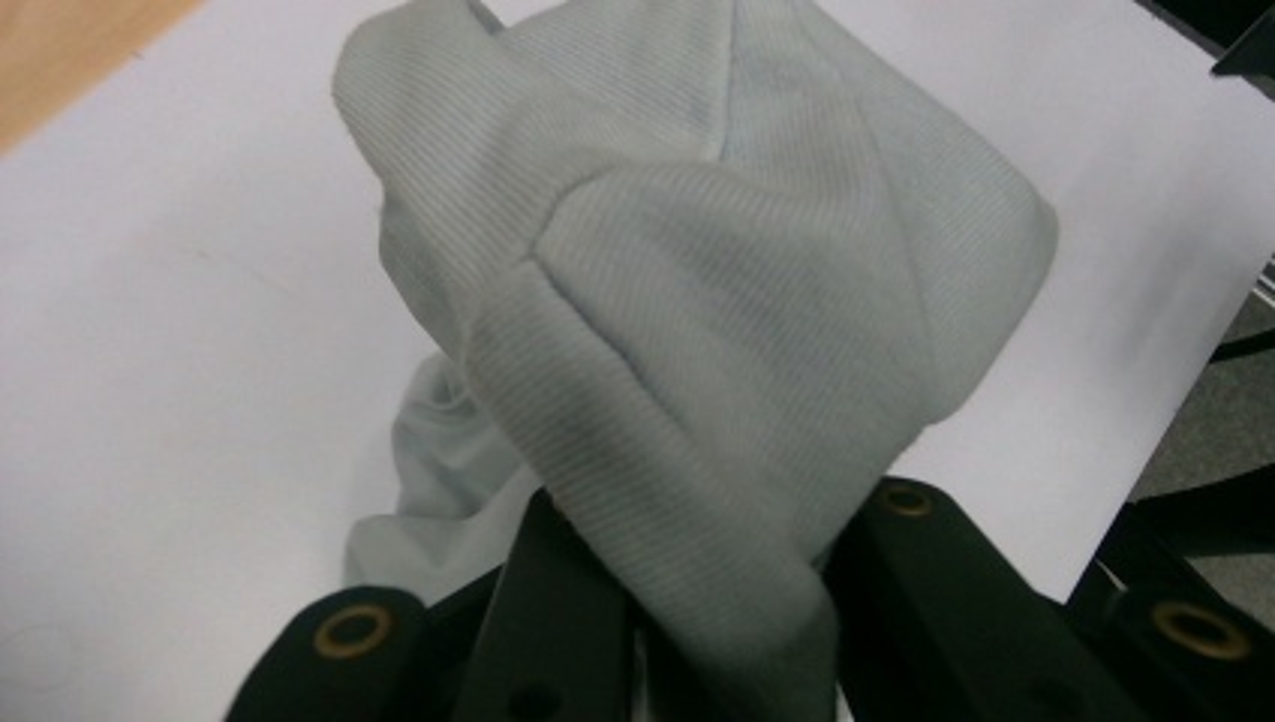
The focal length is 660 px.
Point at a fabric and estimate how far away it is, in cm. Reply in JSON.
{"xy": [714, 248], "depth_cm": 6.5}
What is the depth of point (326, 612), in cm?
6.4
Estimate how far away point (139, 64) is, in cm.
30.6
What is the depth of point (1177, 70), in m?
0.36
